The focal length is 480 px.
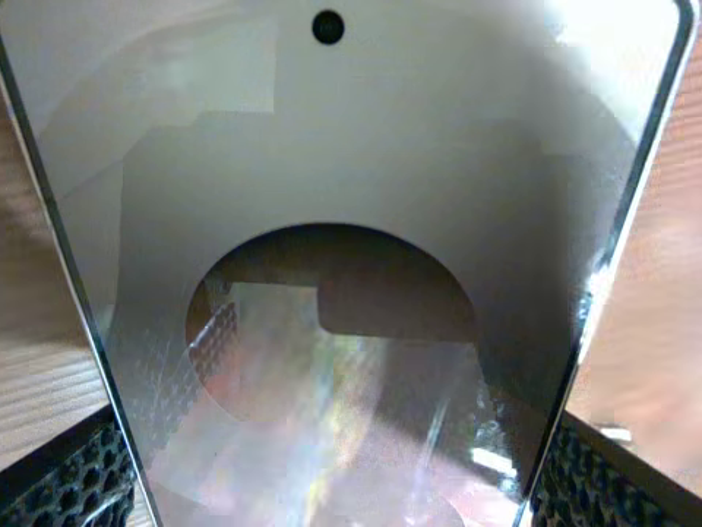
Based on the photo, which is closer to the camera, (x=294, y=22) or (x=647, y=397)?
(x=294, y=22)

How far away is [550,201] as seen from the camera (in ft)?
0.219

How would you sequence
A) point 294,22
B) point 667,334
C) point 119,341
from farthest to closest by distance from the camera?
point 667,334, point 119,341, point 294,22

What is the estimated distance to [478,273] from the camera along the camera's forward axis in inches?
2.83

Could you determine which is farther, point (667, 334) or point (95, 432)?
point (667, 334)

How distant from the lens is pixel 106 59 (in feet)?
0.189

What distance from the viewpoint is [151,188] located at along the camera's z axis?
0.065m

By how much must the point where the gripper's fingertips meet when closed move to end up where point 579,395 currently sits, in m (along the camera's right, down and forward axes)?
(0.096, 0.020, 0.098)

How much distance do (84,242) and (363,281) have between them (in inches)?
1.64

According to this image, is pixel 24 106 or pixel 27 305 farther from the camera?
pixel 27 305

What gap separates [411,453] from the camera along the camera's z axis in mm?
88

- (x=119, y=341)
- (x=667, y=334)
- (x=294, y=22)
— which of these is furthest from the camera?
(x=667, y=334)

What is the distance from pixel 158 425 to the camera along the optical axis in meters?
0.084

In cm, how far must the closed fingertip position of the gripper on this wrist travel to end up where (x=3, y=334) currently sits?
7.1

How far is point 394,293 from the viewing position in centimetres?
7.3

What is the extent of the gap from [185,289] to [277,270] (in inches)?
0.58

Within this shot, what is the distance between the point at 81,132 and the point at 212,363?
0.132ft

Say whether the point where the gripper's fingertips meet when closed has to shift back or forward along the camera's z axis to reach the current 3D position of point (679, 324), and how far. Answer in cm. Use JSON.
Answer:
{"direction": "forward", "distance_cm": 10.7}

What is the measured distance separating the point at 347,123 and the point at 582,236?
0.037 metres

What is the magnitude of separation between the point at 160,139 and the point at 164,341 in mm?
33

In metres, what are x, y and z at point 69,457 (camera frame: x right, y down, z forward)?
(-0.044, 0.030, 0.073)

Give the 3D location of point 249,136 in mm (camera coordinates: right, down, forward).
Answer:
(-13, -17, 62)

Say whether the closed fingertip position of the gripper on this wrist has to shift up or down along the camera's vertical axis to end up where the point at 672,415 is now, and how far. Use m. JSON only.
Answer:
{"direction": "down", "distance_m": 0.040}

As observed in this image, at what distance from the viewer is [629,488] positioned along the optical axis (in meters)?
0.069

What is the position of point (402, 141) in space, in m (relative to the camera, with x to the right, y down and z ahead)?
(0.007, -0.016, 0.063)

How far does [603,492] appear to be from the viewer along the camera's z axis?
0.245 ft

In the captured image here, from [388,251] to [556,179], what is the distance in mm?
25
